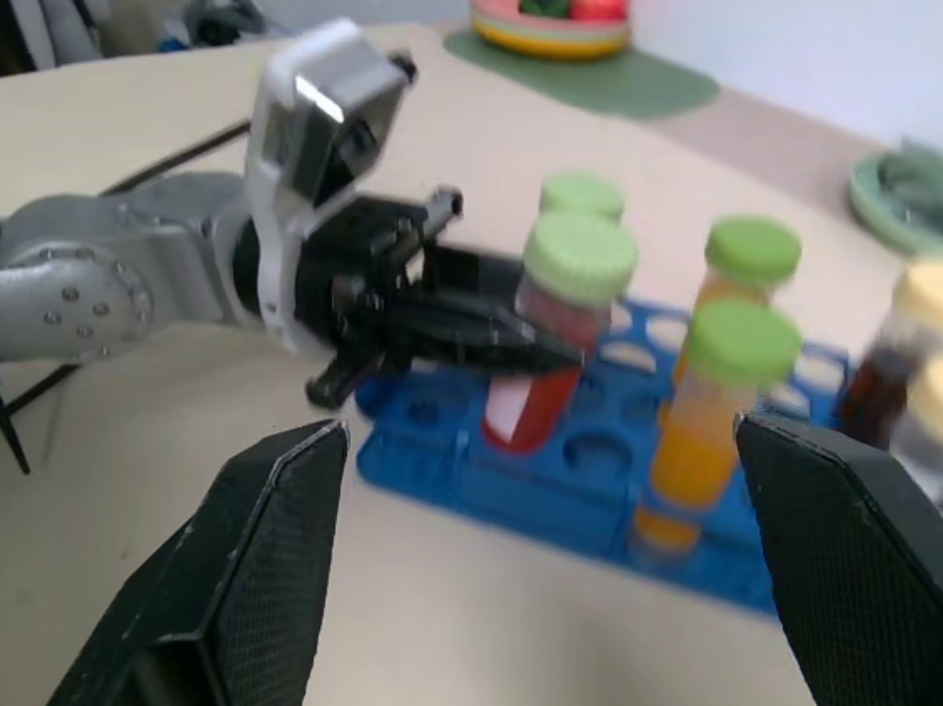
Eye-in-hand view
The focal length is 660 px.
The scene depth at the blue rack is 24.7 centimeters.
A grasp on the pale green cap seen at (x=579, y=257) requires a jaw opening of about 3.5 centimeters.
The distance from the camera to the pale green cap seen at (x=579, y=257) is 20.8 centimeters.
